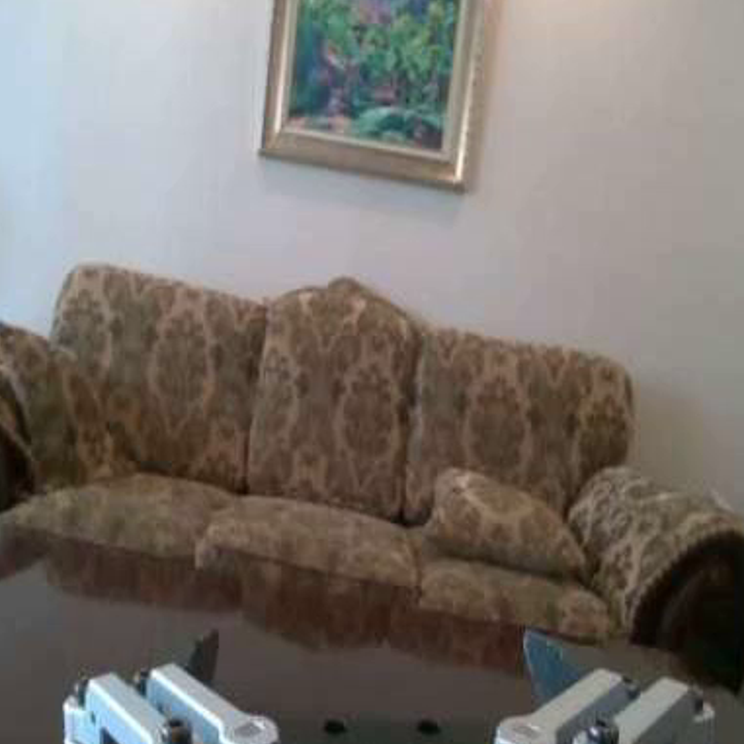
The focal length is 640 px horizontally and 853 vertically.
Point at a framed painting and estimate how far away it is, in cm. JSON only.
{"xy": [373, 63], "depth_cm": 243.0}
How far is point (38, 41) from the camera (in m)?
2.504
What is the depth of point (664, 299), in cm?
243.6
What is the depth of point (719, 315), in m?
2.427
